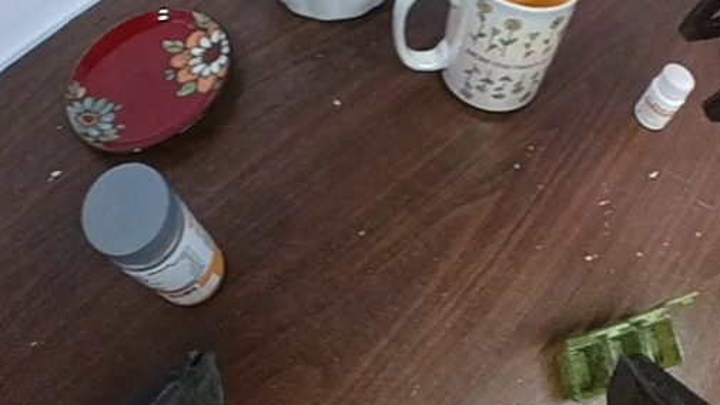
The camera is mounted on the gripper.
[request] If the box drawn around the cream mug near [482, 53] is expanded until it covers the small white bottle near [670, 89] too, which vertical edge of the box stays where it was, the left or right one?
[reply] left
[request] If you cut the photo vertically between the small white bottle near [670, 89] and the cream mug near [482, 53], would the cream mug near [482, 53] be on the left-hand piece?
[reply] yes
